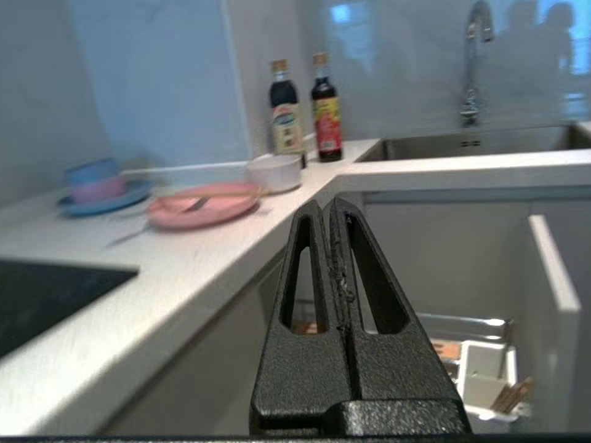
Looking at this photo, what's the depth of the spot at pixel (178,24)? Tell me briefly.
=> Depth: 832 millimetres.
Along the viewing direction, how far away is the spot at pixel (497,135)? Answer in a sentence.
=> I'd say 1091 millimetres.
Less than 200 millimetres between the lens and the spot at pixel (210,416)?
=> No.
